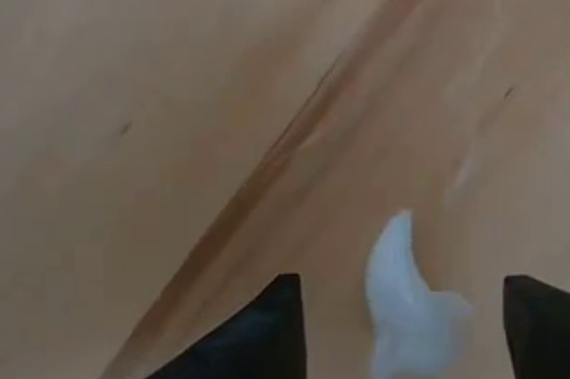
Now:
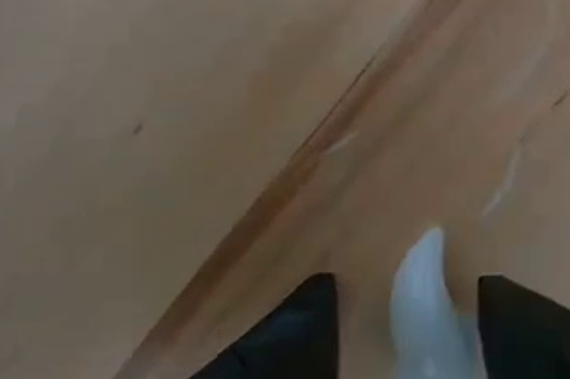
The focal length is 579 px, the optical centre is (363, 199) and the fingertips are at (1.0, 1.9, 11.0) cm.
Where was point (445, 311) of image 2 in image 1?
[416, 286]
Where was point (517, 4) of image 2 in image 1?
[464, 11]
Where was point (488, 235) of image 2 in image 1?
[452, 215]
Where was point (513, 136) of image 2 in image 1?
[470, 125]
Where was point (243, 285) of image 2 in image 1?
[225, 277]
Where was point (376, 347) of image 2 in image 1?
[355, 325]
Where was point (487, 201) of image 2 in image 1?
[450, 185]
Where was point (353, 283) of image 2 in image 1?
[323, 274]
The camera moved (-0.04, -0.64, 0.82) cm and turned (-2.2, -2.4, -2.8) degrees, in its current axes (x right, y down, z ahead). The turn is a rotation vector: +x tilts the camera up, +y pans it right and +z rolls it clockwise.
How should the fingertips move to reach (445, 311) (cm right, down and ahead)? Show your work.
In image 1: (416, 286)
Lens distortion: small
Without the rotation = (416, 286) rotated by (2.2, 2.4, 2.8) degrees = (436, 267)
Shift in y = 267 − 311 = -44 px
Pixels from centre = 267 − 199 = 68 px
Depth = (focal length × move down − pixels from centre × move ahead) / shift = (579 × (-0.64) − 68 × 0.82) / (-44) = (-370.56 − 55.76) / (-44) = -426.32 / (-44) = 9.7 cm
Right of the camera = (x − centre x) × depth / focal length = (445 − 363) × 9.7 / 579 = 1.4 cm
Down from the camera = (y − centre y) × depth / focal length = (311 − 199) × 9.7 / 579 = 1.9 cm
Offset = (right, down, depth) − fingertips = (1.4, 1.9, 9.7) − (1.0, 1.9, 11.0) = (0.4, 0.0, -1.3) cm
Between the fingers? yes
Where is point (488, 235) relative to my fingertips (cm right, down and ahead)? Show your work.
In image 1: (452, 215)
Lens distortion: small
Without the rotation = (452, 215) rotated by (2.2, 2.4, 2.8) degrees = (477, 198)
Shift in y = 198 − 235 = -37 px
Pixels from centre = 198 − 199 = -1 px
Depth = (focal length × move down − pixels from centre × move ahead) / shift = (579 × (-0.64) − (-1) × 0.82) / (-37) = (-370.56 − (-0.82)) / (-37) = -369.74 / (-37) = 10.0 cm
Right of the camera = (x − centre x) × depth / focal length = (488 − 363) × 10.0 / 579 = 2.2 cm
Down from the camera = (y − centre y) × depth / focal length = (235 − 199) × 10.0 / 579 = 0.6 cm
Offset = (right, down, depth) − fingertips = (2.2, 0.6, 10.0) − (1.0, 1.9, 11.0) = (1.2, -1.3, -1.0) cm
Between the fingers? maybe
